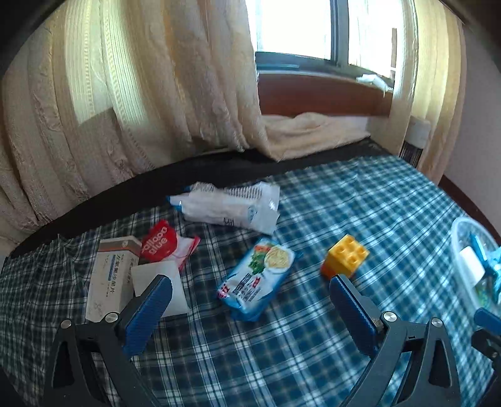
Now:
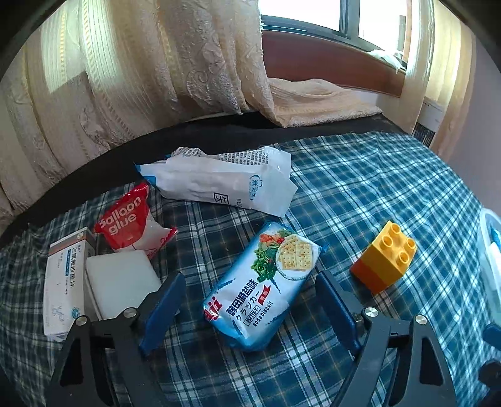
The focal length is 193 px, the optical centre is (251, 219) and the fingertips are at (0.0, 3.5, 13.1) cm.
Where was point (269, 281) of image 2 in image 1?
[260, 274]
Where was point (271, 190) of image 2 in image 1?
[264, 216]
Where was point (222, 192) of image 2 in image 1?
[229, 217]
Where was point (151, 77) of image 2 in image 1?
[171, 123]
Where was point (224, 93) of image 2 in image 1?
[229, 138]
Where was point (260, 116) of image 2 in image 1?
[258, 153]
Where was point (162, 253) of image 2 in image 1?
[186, 260]
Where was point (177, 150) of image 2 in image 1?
[195, 184]
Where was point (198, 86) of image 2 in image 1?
[209, 131]
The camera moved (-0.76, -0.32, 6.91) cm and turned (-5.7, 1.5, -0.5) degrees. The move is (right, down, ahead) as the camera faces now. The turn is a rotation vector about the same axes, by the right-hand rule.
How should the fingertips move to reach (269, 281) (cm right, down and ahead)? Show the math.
Same point in image 1: (260, 274)
Lens distortion: small
With the camera's turn undone = (260, 274) rotated by (5.7, -1.5, 0.5) degrees = (254, 254)
Parallax in y = 254 − 281 = -27 px
Pixels from centre = 254 − 219 = 35 px
Depth = (focal length × move down − pixels from centre × move ahead) / parallax = (193 × (-0.32) − 35 × 6.91) / (-27) = (-61.76 − 241.85) / (-27) = -303.61 / (-27) = 11.2 cm
Right of the camera = (x − centre x) × depth / focal length = (269 − 251) × 11.2 / 193 = 1.0 cm
Down from the camera = (y − centre y) × depth / focal length = (281 − 219) × 11.2 / 193 = 3.6 cm
Offset = (right, down, depth) − fingertips = (1.0, 3.6, 11.2) − (0.0, 3.5, 13.1) = (1.0, 0.1, -1.9) cm
Would closing now pinch that exact spot? yes
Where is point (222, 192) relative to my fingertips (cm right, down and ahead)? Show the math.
Same point in image 1: (229, 217)
Lens distortion: small
With the camera's turn undone = (229, 217) rotated by (5.7, -1.5, 0.5) degrees = (224, 197)
Parallax in y = 197 − 192 = 5 px, too small to triangulate
Estimated depth ≈ 15.3 cm
Right of the camera = (x − centre x) × depth / focal length = (222 − 251) × 15.3 / 193 = -2.3 cm
Down from the camera = (y − centre y) × depth / focal length = (192 − 219) × 15.3 / 193 = -2.1 cm
Offset = (right, down, depth) − fingertips = (-2.3, -2.1, 15.3) − (0.0, 3.5, 13.1) = (-2.3, -5.6, 2.2) cm
Would closing now pinch that exact spot? no
